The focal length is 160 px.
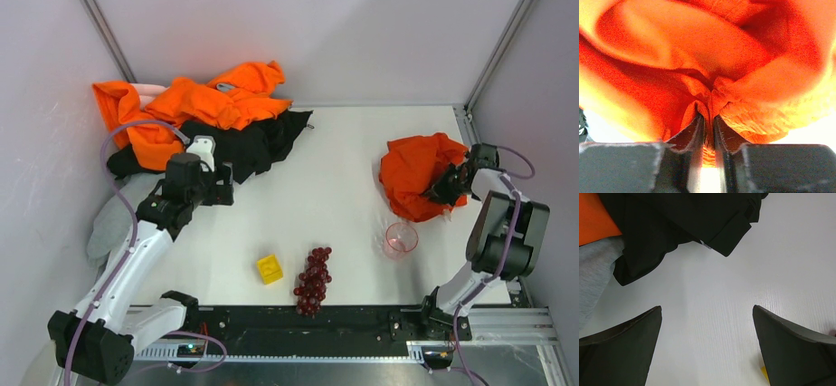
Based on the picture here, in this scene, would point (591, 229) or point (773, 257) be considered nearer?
point (591, 229)

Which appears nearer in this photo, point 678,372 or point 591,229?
point 591,229

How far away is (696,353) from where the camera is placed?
32.3 centimetres

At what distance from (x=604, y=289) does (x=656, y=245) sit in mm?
108

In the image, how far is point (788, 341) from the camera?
8.4cm

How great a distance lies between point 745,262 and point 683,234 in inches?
5.63

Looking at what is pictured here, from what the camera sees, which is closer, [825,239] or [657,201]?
[657,201]

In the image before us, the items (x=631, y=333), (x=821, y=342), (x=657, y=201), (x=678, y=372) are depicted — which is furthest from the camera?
(x=678, y=372)

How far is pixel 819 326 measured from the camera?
0.334 meters

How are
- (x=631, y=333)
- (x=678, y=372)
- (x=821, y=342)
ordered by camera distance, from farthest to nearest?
(x=678, y=372)
(x=631, y=333)
(x=821, y=342)

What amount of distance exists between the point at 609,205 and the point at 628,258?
0.229 ft

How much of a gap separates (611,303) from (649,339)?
0.841 ft

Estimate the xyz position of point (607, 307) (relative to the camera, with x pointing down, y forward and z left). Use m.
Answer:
(0.034, 0.323, 0.210)

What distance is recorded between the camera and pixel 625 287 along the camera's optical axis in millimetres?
326

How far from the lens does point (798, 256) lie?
0.341 meters

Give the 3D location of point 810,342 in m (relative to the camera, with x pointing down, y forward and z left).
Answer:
(0.022, 0.066, -0.043)

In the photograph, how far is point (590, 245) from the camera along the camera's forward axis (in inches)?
9.33

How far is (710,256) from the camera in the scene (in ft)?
1.101

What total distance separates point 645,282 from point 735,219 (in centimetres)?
21.8

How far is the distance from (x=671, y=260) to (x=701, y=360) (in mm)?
218

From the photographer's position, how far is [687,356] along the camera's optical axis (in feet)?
1.057

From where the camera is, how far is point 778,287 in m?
0.336

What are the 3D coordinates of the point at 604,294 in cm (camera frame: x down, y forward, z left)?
(0.7, 32.4, 21.9)
